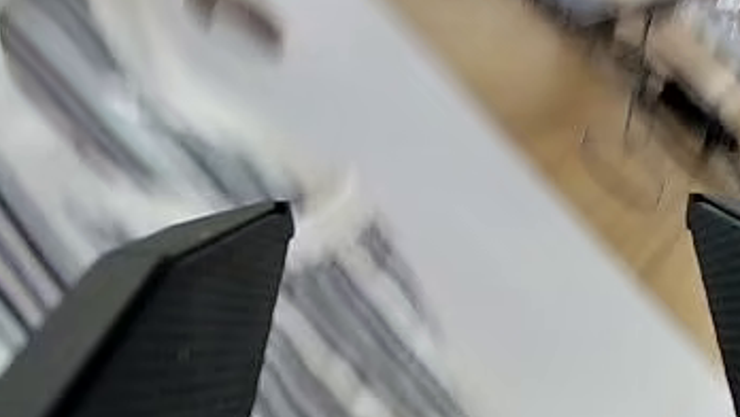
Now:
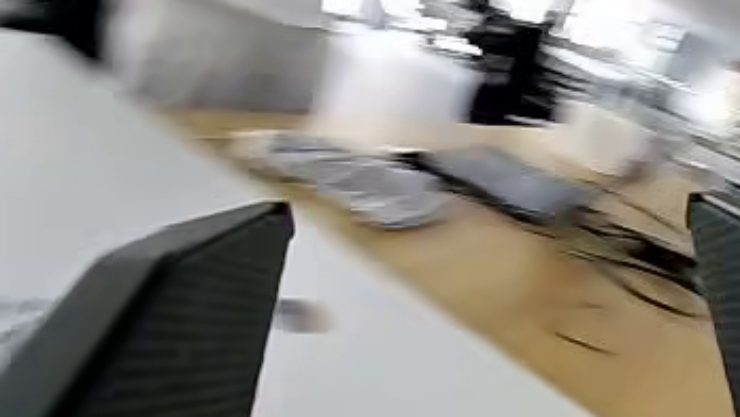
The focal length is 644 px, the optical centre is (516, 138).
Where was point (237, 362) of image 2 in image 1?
on the gripper
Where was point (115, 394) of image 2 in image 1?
on the gripper
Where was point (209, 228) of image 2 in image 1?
on the gripper
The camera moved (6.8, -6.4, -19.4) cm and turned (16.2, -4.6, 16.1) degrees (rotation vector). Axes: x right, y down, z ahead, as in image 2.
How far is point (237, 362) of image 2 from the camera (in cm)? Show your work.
Same point in image 1: it moves with the camera, so can't triangulate
Depth by eye ≈ 8.4 cm
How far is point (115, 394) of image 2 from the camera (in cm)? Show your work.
Same point in image 1: it moves with the camera, so can't triangulate
Depth by eye ≈ 5.9 cm
